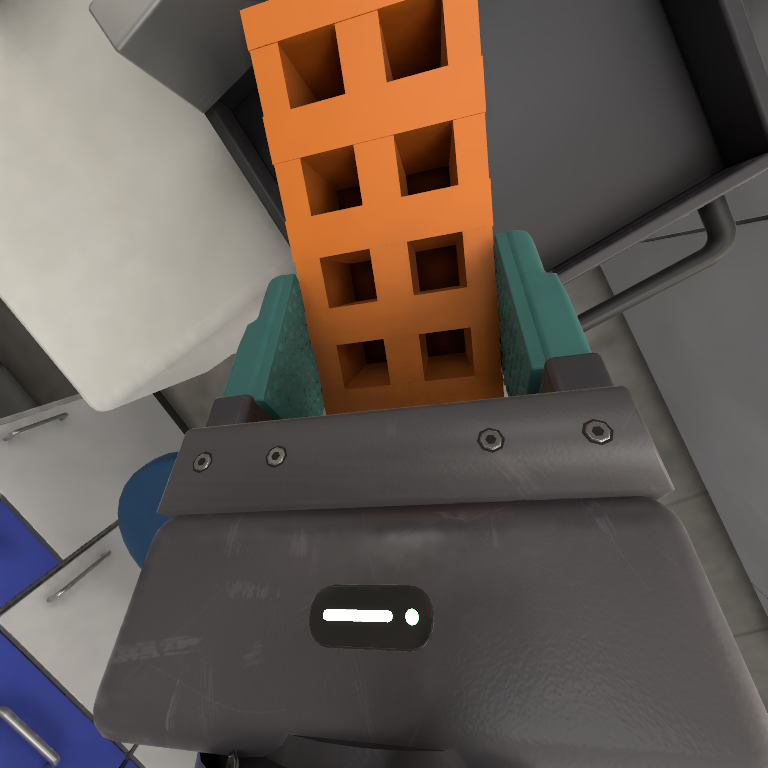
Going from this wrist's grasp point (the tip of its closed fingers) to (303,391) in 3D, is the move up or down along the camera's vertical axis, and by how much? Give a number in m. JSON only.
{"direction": "down", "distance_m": 0.035}

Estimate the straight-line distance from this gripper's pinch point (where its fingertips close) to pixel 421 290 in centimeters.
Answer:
2.9

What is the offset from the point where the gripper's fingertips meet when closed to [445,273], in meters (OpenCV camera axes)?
(0.021, -0.016, 0.021)

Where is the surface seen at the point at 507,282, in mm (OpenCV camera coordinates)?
(34, -28, 93)

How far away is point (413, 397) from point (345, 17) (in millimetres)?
113

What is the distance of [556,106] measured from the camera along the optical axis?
20.1cm

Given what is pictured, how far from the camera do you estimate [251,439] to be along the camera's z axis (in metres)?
0.07

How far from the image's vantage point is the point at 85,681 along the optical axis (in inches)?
27.29

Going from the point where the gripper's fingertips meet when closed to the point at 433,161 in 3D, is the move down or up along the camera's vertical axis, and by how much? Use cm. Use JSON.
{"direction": "up", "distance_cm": 5.2}

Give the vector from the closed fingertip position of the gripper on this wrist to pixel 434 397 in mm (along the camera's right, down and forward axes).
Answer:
(12, 38, -5)

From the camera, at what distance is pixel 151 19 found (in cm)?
14.4

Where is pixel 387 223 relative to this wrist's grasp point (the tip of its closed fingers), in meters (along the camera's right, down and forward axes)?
(-0.005, -0.018, -0.019)

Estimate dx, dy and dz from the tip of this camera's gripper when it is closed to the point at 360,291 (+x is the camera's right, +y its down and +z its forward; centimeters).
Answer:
(-1.7, -1.0, 2.9)

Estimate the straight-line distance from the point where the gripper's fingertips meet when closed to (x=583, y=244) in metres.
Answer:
0.16

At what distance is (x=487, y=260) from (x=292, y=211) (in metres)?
0.07

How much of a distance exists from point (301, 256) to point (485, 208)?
0.06 meters

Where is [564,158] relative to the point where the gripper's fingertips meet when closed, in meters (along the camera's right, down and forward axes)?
(0.105, -0.106, 0.081)

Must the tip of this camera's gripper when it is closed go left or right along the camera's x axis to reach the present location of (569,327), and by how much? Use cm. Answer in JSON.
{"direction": "right", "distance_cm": 3.7}

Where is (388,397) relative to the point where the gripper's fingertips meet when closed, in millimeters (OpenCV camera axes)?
(-4, 38, -2)

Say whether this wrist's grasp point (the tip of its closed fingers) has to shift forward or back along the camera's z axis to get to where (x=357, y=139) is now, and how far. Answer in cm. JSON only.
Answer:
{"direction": "back", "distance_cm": 2.4}
